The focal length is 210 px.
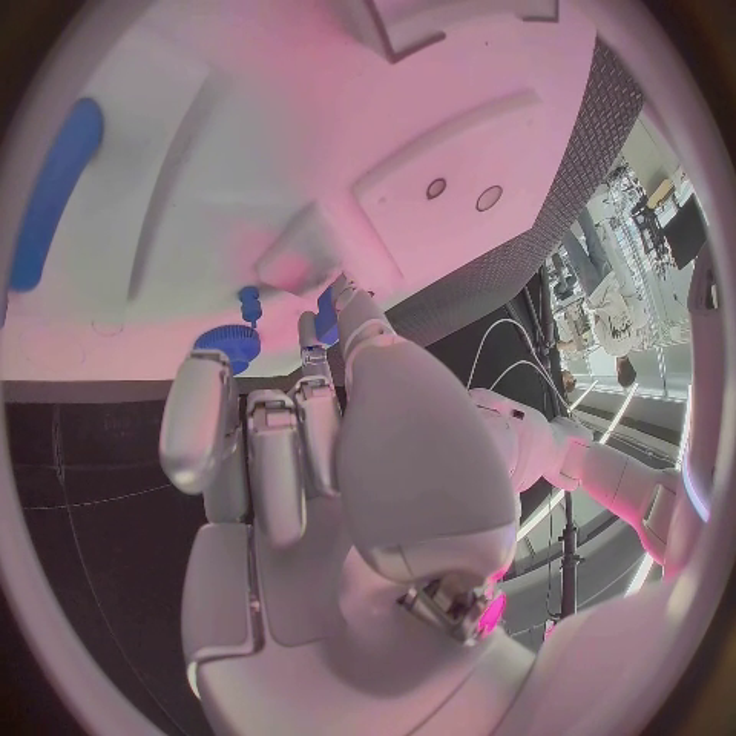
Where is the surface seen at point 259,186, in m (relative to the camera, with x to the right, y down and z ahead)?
(-0.045, -0.064, 0.072)

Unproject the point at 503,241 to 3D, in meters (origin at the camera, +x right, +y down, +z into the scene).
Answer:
(0.161, -0.114, 0.185)

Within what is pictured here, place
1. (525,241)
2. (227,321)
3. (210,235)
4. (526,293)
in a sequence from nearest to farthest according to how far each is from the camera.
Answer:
(210,235), (227,321), (525,241), (526,293)

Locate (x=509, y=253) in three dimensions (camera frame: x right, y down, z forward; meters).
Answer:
(0.208, -0.127, 0.231)

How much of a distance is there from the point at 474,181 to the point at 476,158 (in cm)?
1.7

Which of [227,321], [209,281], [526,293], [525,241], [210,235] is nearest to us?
[210,235]

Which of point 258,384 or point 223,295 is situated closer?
point 223,295

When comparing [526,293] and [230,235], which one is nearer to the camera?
[230,235]

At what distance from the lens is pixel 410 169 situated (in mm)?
84

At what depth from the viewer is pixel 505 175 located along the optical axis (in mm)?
95

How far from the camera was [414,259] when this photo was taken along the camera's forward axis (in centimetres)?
16.2

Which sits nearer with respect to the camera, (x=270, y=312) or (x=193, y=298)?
(x=193, y=298)

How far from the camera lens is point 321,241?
0.365 feet

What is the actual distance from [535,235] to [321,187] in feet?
0.966

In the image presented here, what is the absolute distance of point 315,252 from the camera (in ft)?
0.383

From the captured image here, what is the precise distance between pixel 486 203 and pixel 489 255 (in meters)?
0.121

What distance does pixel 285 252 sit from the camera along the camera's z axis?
10.6 centimetres

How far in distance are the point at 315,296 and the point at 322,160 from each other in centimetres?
9.0

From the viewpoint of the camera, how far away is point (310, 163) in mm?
73

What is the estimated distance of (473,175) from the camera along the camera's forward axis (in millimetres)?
93

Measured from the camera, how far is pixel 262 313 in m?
0.160

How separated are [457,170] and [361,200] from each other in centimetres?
5.8

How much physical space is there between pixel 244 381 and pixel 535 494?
1510 millimetres
